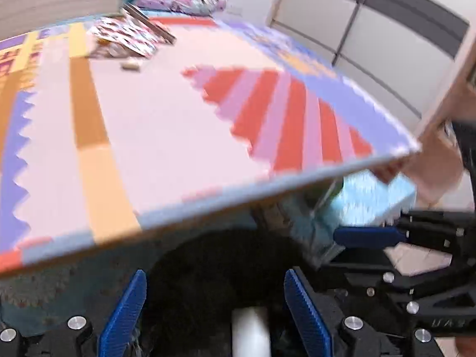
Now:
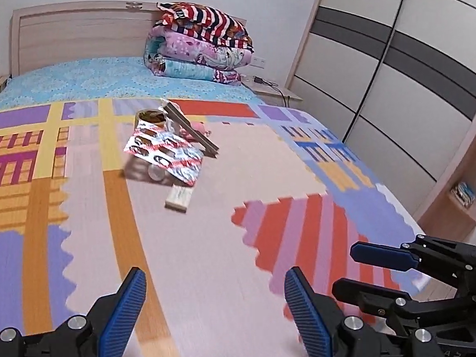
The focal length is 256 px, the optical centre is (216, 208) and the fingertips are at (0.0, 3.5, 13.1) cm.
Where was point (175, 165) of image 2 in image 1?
[132, 42]
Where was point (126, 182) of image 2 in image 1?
[89, 60]
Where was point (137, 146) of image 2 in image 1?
[99, 32]
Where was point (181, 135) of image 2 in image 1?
[140, 26]
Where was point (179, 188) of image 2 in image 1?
[135, 58]
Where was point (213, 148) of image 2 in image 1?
[170, 37]
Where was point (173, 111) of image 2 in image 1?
[132, 10]
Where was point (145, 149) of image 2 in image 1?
[105, 32]
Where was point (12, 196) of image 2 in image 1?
out of view
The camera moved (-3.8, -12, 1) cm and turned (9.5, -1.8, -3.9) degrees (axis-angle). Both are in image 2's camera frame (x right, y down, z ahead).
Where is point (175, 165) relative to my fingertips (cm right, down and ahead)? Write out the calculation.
In image 1: (132, 42)
Lens distortion: too large to triangulate
Depth by eye ~ 28.5 cm
Right of the camera = (x - centre x) * depth / focal length = (175 - 216) * 28.5 / 256 = -4.6 cm
Down from the camera = (y - centre y) * depth / focal length = (165 - 208) * 28.5 / 256 = -4.8 cm
Offset = (right, down, depth) - fingertips = (-4.6, -4.8, 28.5) - (0.0, 3.5, 13.1) = (-4.6, -8.3, 15.4) cm
Between the fingers? no
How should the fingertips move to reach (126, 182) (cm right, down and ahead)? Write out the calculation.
In image 1: (89, 60)
Lens distortion: too large to triangulate
Depth by eye ~ 27.2 cm
Right of the camera ~ -10.0 cm
Down from the camera ~ -2.9 cm
Offset = (right, down, depth) - fingertips = (-10.0, -2.9, 27.2) - (0.0, 3.5, 13.1) = (-10.0, -6.4, 14.1) cm
Between the fingers? no
